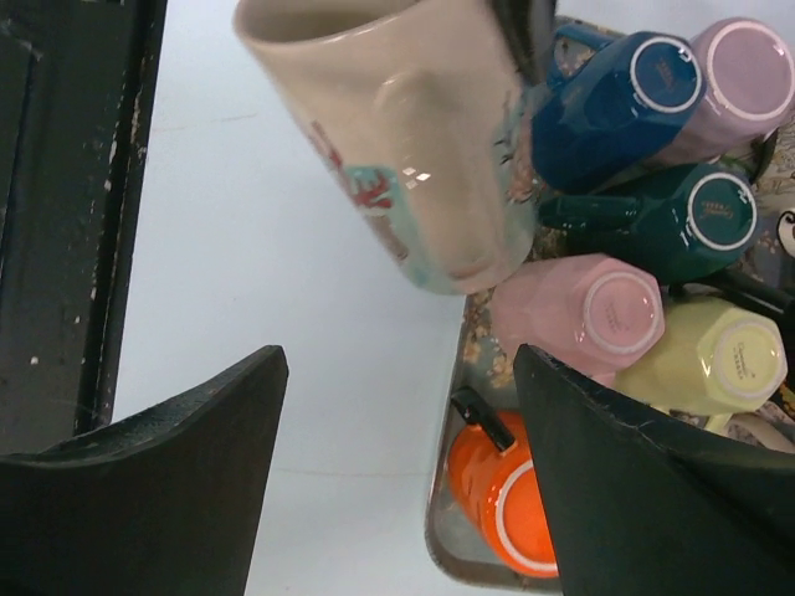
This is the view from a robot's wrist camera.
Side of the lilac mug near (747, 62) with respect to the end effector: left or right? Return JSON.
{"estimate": "right"}
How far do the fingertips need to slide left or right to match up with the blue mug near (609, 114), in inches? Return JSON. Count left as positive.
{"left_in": -5.1}
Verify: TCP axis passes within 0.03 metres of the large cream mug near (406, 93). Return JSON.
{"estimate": false}
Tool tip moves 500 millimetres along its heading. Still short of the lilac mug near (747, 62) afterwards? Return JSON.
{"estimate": false}
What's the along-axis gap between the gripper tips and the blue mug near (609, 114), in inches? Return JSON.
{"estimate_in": 7.8}
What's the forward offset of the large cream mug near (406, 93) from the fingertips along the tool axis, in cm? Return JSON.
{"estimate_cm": 5.6}
